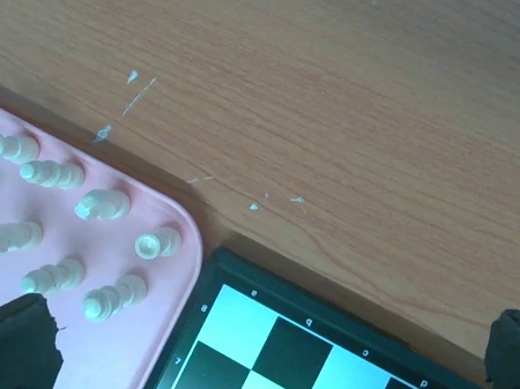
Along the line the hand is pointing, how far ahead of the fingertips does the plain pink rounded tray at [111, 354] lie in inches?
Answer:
Around 4.4 in to go.
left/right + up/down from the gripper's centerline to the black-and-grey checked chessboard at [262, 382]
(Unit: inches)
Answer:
Correction is 0.2 in left and 5.0 in down.
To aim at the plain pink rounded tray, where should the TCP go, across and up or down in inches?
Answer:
You'd go 3.7 in left and 5.3 in down.
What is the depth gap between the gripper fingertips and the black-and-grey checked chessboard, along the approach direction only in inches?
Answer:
About 3.5 in along the axis.
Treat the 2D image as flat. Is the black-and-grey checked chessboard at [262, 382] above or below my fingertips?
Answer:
The black-and-grey checked chessboard at [262, 382] appears below the fingertips in the 2D image.
